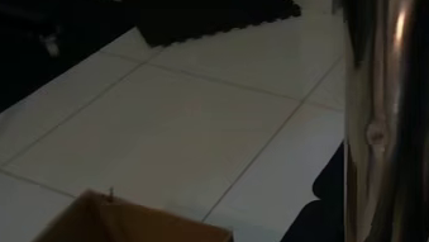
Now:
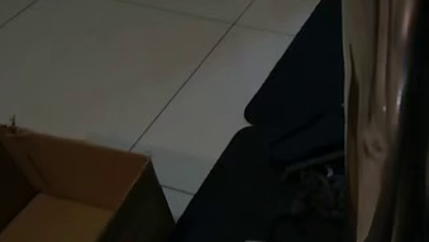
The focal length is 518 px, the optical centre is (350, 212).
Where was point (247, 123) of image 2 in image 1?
[315, 197]
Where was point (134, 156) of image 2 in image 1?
[218, 229]
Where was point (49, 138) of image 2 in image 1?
[141, 209]
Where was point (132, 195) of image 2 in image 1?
out of view
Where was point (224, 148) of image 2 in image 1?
[293, 221]
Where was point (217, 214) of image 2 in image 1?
out of view
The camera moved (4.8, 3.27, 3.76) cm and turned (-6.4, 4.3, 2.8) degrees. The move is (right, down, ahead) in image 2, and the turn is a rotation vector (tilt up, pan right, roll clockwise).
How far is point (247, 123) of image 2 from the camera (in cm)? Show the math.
Match in image 1: (315, 197)
Lens distortion: small
Without the rotation = (315, 197) rotated by (6.4, -4.3, -2.8) degrees = (273, 141)
Shift in x = 273 − 247 = 26 px
Pixels from centre = 273 − 350 = -77 px
Depth = (focal length × move right − pixels from centre × move ahead) ÷ shift = (518 × 4.8 − (-77) × 3.76) ÷ 26 = (2486.4 − (-289.52)) ÷ 26 = 2775.92 ÷ 26 = 106.8 cm
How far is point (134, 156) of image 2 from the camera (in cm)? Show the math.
Match in image 1: (218, 229)
Lens distortion: small
Without the rotation = (218, 229) rotated by (6.4, -4.3, -2.8) degrees = (175, 178)
Shift in x = 175 − 134 = 41 px
Pixels from centre = 175 − 350 = -175 px
Depth = (focal length × move right − pixels from centre × move ahead) ÷ shift = (518 × 4.8 − (-175) × 3.76) ÷ 41 = (2486.4 − (-658)) ÷ 41 = 3144.4 ÷ 41 = 76.7 cm
